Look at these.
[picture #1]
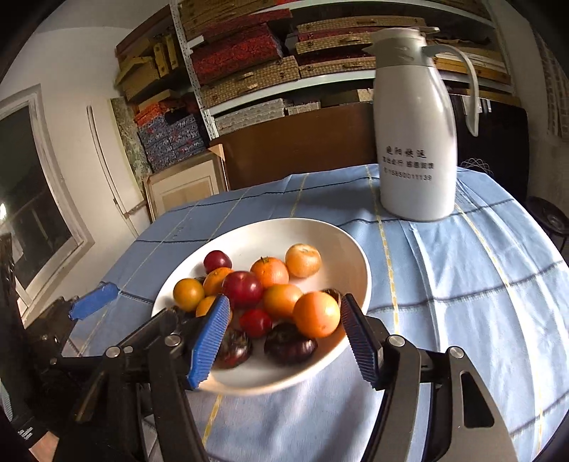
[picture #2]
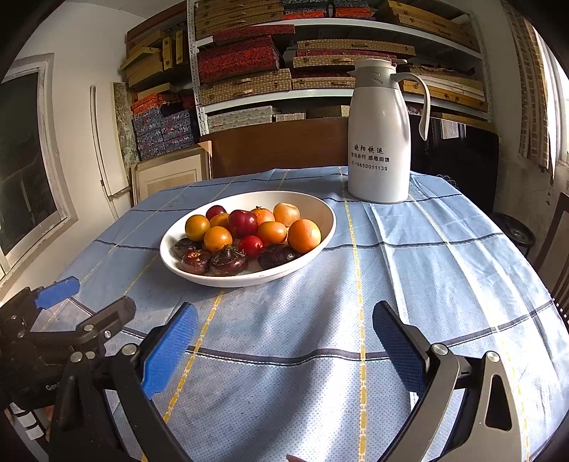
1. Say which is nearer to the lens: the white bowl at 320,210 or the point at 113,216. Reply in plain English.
Pretty sure it's the white bowl at 320,210.
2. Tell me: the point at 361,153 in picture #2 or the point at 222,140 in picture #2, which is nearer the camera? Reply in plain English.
It looks like the point at 361,153 in picture #2 is nearer.
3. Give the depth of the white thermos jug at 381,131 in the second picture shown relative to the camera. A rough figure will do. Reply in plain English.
338 millimetres or so.
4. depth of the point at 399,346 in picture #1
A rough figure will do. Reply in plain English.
About 69 millimetres.
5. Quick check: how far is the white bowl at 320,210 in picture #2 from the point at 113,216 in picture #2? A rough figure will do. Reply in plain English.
Best guess: 1462 millimetres.
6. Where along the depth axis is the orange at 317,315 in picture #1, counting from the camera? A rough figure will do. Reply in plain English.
About 154 millimetres.
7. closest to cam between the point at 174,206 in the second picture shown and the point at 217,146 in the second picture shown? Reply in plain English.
That would be the point at 174,206 in the second picture shown.
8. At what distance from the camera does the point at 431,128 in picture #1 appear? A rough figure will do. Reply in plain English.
I'd say 214 millimetres.
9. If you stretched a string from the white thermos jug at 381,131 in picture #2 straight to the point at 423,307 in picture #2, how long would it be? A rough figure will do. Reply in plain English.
Somewhere around 312 millimetres.
